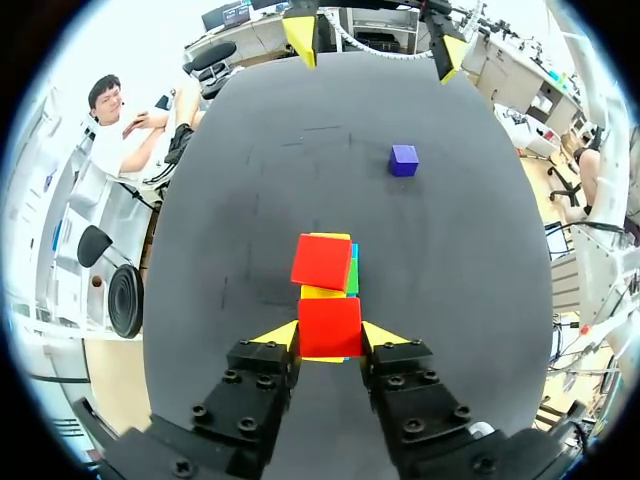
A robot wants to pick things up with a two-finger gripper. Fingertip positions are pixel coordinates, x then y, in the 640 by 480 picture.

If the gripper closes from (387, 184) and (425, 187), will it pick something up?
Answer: No

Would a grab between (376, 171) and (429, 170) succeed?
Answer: Yes

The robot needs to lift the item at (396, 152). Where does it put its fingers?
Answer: [[383, 164], [419, 165]]

